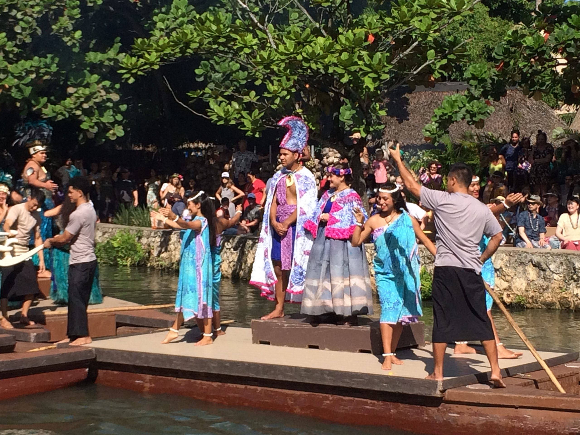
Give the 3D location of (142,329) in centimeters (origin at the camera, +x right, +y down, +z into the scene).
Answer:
(-173, 131, 1162)

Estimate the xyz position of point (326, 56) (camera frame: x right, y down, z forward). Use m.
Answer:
(0.59, -2.60, 16.06)

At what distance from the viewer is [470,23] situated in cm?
3331

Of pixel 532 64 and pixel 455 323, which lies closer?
pixel 455 323

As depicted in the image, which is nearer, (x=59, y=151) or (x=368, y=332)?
(x=368, y=332)

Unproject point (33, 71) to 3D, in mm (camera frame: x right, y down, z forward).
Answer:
(-5424, -3089, 20906)

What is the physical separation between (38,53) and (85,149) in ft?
19.4

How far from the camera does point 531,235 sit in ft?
54.0

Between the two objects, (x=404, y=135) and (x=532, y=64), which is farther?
(x=404, y=135)

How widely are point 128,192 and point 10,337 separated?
1651cm

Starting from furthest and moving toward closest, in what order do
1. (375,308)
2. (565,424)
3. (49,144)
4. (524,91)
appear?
(49,144), (524,91), (375,308), (565,424)

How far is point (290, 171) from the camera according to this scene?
10.4 metres

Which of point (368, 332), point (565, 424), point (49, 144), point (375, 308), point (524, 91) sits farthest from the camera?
point (49, 144)

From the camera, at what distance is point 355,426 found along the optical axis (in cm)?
836

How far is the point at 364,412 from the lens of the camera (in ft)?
27.4

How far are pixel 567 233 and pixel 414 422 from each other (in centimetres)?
872

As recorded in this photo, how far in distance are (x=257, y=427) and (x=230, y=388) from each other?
69cm

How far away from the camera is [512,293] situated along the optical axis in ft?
50.4

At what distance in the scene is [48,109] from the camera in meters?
21.4

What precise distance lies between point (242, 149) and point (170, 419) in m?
16.3

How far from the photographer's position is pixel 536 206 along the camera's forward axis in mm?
16359

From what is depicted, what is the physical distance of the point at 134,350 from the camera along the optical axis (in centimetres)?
973

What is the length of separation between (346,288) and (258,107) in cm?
962
